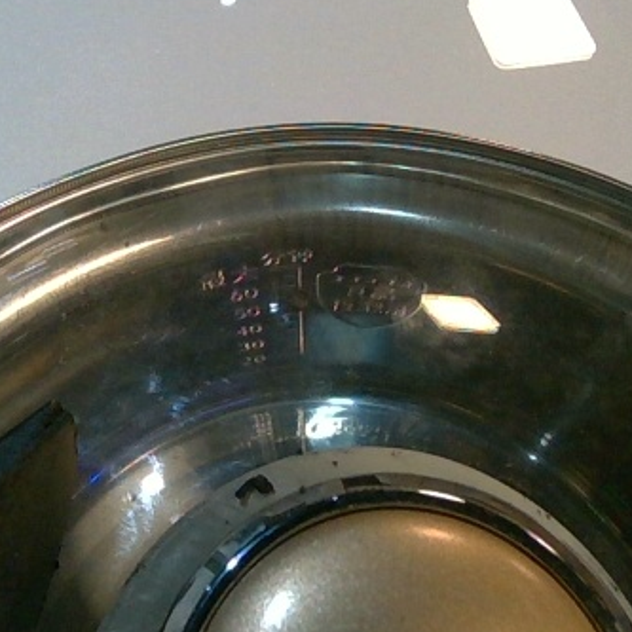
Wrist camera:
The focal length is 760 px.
Query: How far are the tips of the gripper jaws from the knob seen at (412, 617), in millimeters? A rough figure will do. Just the number.
Result: 28
